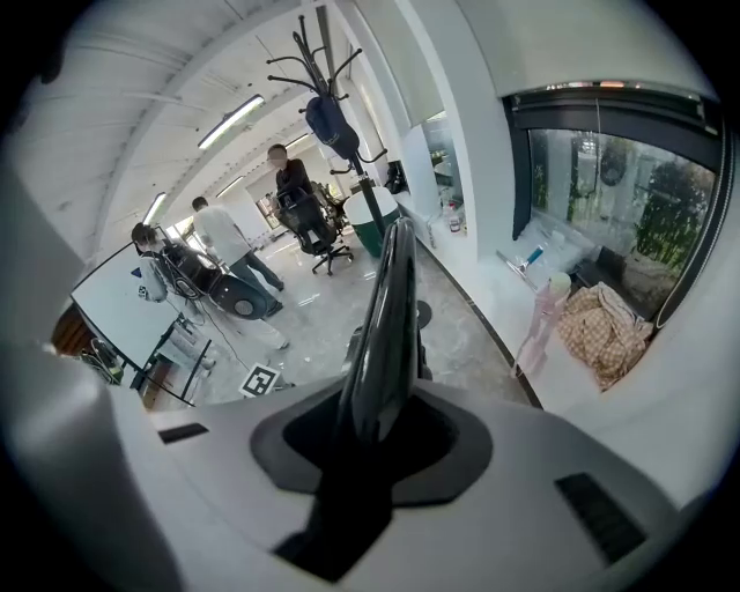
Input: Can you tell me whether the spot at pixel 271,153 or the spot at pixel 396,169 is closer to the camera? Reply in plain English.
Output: The spot at pixel 271,153.
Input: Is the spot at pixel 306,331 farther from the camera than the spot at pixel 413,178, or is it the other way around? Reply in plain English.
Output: The spot at pixel 306,331 is the more distant one.
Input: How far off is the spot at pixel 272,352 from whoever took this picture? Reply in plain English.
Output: Around 1.62 meters.
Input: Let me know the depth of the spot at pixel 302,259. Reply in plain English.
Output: About 3.20 meters from the camera.
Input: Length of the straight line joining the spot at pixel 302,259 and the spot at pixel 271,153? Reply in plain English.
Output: roughly 1.91 meters
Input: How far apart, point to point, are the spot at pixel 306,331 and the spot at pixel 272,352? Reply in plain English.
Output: I'd say 0.45 meters.
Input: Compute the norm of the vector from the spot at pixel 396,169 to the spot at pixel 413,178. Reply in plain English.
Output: My estimate is 1.57 meters.
